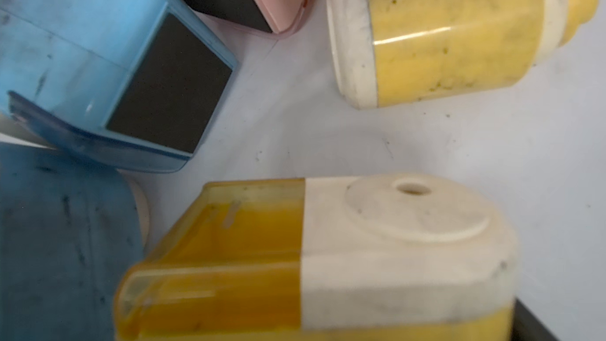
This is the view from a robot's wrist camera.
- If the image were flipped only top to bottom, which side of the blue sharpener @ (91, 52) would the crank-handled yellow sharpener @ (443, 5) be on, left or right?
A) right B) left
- A)
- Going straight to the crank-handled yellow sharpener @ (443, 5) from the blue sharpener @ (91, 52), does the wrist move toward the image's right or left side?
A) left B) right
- B)
